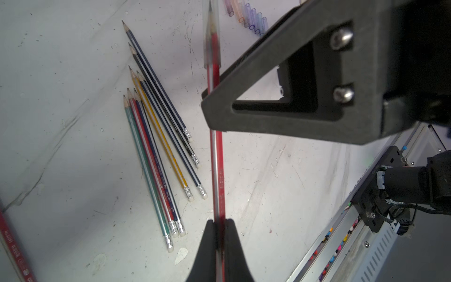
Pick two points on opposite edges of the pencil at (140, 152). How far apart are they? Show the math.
True size ≈ 19.0 cm
Edge pixels: (123, 96), (171, 251)
Size in the image = √((171 - 123)² + (251 - 96)²) = 162 px
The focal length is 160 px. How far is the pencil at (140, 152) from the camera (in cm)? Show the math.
Distance from the camera = focal length × true size / size in the image = 160 × 19.0 / 162 = 18.8 cm
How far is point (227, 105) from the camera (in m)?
0.079
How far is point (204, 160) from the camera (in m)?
0.225
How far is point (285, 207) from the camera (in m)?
0.252
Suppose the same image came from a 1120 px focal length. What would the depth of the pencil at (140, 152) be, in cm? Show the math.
Distance from the camera = focal length × true size / size in the image = 1120 × 19.0 / 162 = 131.4 cm
